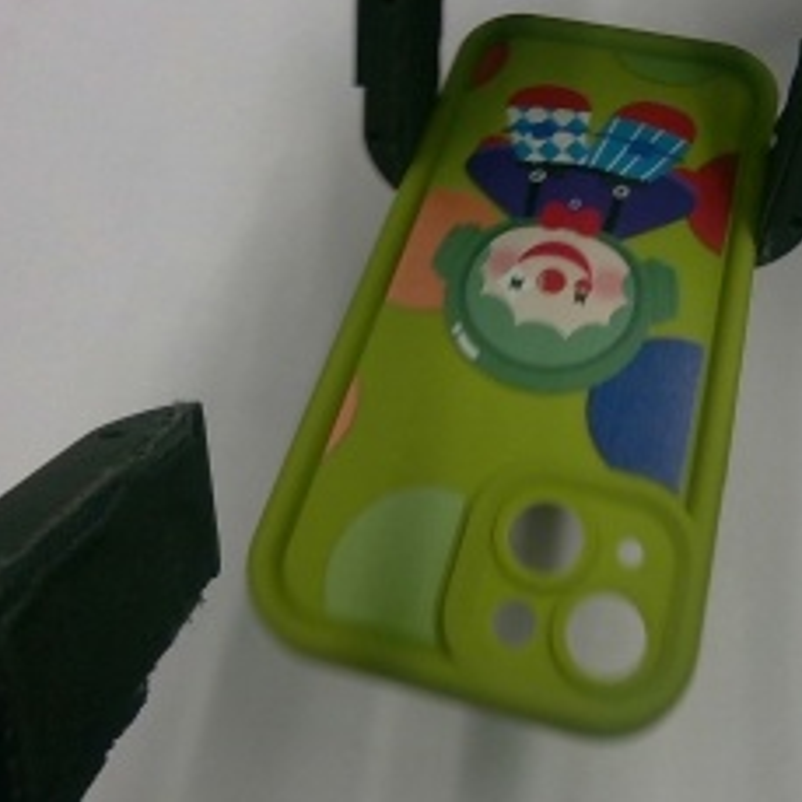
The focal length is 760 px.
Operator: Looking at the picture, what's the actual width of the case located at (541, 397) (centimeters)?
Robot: 7.7 centimetres
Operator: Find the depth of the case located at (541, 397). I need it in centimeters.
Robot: 14.4 centimetres
